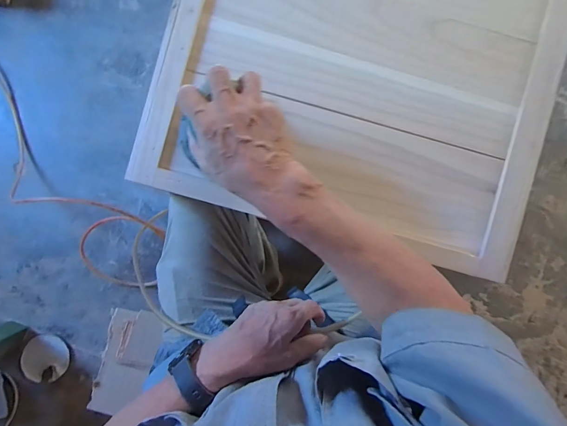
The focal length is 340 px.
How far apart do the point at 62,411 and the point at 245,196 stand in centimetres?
94.7

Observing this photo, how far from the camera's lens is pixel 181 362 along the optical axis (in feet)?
1.151

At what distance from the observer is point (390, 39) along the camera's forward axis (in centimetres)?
44.1

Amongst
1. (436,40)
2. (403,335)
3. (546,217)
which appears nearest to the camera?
(403,335)

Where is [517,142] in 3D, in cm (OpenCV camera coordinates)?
(29.0, -8.8, 45.4)

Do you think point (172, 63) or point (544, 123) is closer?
point (172, 63)

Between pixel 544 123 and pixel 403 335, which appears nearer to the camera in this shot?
pixel 403 335

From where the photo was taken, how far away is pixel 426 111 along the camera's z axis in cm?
44.3

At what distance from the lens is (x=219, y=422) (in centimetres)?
28.7

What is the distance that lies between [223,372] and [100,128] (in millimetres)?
809

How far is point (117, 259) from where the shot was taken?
0.887m

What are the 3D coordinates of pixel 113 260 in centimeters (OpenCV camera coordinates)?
(-46.3, 12.8, 88.0)

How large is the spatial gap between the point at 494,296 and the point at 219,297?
81.8 cm

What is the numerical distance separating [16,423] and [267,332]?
934 millimetres

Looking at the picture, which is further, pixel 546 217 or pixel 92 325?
pixel 546 217

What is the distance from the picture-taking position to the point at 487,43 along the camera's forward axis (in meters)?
0.459

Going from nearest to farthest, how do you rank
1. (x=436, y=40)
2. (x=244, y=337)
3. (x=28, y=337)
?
(x=244, y=337)
(x=436, y=40)
(x=28, y=337)

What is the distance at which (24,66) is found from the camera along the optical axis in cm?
85.1

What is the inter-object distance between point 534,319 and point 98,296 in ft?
3.900

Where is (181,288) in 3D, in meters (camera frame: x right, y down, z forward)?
(-0.160, 0.118, 0.517)

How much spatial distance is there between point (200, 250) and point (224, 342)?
18.5 centimetres

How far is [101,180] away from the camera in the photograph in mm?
868

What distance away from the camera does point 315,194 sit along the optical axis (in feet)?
0.999
